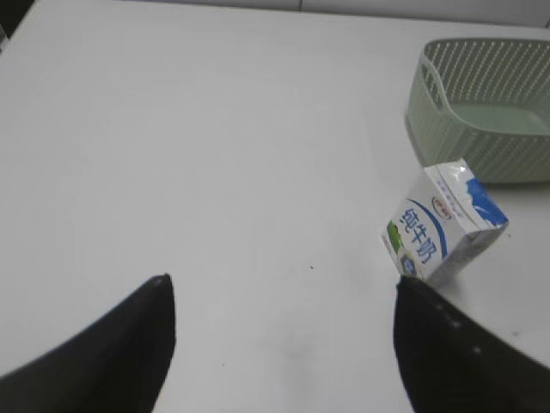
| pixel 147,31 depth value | 594 millimeters. |
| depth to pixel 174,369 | 326 millimeters. |
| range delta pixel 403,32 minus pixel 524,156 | 255 millimeters. |
